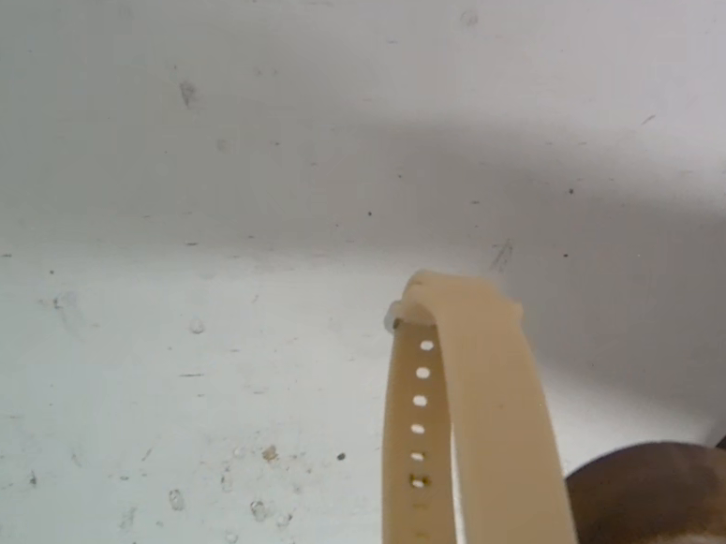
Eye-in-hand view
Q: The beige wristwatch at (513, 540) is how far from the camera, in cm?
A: About 7.3 centimeters
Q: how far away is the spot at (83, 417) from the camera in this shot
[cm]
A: About 18.9 centimeters
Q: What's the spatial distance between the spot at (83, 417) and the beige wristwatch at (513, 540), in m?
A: About 0.146 meters
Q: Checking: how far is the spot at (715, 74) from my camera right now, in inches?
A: About 6.3 inches
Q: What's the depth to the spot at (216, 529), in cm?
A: About 18.7 centimeters
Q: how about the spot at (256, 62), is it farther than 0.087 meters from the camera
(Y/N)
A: Y
